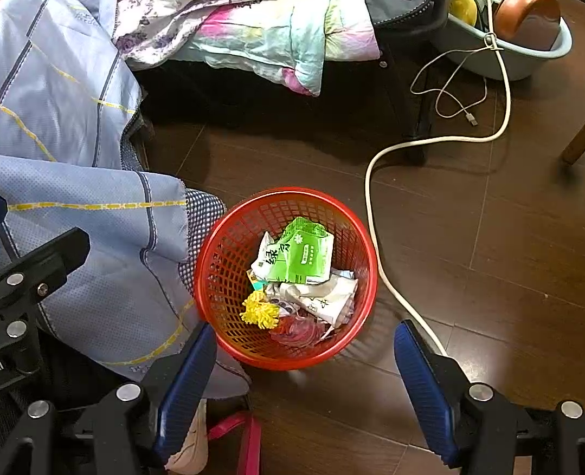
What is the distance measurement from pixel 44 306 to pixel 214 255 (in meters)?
0.239

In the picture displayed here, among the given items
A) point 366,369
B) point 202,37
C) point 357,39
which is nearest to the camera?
point 357,39

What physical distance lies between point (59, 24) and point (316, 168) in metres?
0.521

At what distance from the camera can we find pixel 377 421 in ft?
1.493

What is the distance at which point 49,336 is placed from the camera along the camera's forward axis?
20.0 cm

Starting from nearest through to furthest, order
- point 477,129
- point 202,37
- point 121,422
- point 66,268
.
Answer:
point 121,422 < point 66,268 < point 202,37 < point 477,129

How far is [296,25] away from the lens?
1.101 ft

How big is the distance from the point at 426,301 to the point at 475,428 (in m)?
0.464

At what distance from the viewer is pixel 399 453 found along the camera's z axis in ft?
1.406

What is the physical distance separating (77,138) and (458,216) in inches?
22.93

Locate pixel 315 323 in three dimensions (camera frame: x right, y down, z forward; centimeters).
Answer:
(3.1, 11.5, 43.8)

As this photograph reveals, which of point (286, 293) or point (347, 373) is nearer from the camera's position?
point (286, 293)

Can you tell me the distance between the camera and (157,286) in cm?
29.8

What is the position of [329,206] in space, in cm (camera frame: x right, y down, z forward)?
(4.3, -3.7, 38.6)

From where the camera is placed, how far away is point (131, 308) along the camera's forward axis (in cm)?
24.4

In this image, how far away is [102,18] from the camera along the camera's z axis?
1.280 ft

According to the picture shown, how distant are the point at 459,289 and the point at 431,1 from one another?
420 mm

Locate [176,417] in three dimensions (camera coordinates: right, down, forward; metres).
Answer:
(-0.030, 0.046, 0.074)

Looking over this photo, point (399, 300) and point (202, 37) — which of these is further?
point (399, 300)

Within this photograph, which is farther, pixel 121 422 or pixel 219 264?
pixel 219 264

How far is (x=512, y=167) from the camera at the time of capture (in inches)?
20.70

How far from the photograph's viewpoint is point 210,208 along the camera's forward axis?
1.357 feet

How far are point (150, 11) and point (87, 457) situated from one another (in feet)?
1.681
